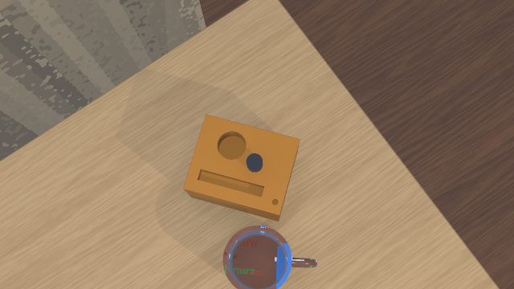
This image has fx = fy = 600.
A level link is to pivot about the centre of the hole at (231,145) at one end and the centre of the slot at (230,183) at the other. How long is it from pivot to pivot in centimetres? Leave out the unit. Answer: 4
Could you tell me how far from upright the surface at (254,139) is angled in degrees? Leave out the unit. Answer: 90
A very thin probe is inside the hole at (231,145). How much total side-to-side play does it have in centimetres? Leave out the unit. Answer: 3
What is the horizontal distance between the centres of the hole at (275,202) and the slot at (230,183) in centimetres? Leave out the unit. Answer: 6
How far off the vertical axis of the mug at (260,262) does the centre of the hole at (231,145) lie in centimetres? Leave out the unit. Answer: 14
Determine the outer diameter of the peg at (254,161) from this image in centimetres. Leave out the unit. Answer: 2
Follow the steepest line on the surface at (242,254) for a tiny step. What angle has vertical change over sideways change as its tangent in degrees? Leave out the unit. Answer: 0
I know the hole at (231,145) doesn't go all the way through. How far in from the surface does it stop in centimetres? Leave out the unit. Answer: 2
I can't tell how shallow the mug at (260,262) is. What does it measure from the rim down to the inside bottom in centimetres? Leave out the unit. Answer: 7
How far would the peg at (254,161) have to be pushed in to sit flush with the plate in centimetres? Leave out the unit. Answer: 2
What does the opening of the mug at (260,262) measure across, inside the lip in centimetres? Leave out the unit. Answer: 7
